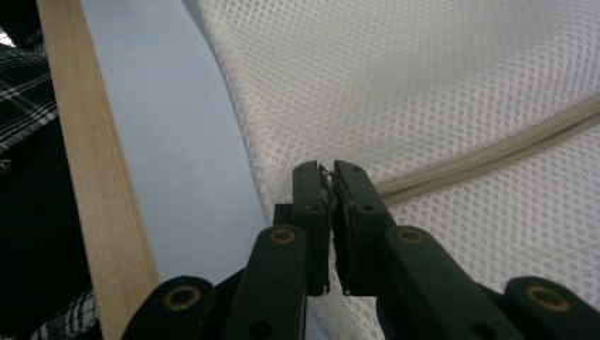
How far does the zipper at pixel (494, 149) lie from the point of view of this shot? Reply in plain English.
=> Along the camera's viewing axis, the zipper at pixel (494, 149) is 12.9 cm out.
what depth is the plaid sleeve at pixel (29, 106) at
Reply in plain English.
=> The camera sees the plaid sleeve at pixel (29, 106) at a depth of 21.2 cm.
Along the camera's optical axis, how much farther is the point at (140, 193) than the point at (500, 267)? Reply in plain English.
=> From the viewpoint, the point at (140, 193) is farther than the point at (500, 267) by approximately 2.3 cm.
